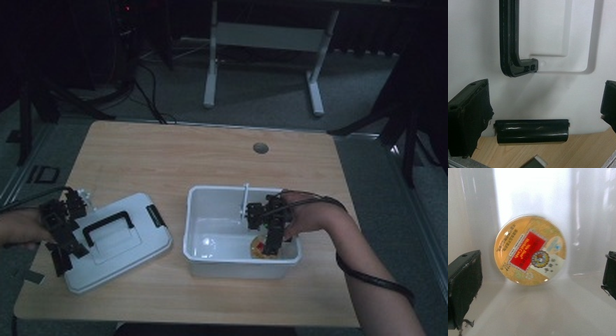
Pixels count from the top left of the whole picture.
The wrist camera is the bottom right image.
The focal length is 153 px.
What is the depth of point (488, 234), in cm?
16.7
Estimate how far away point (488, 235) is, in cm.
16.7
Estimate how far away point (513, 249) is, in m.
0.141
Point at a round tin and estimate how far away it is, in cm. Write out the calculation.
Location: (530, 250)
Endpoints: (504, 275), (554, 226)
Size in pixels = sqrt((554 - 504)^2 + (275 - 226)^2) = 70 px
Real size: about 6.6 cm
Depth = focal length * real size / size in pixels = 153 * 6.6 / 70 = 14.4 cm
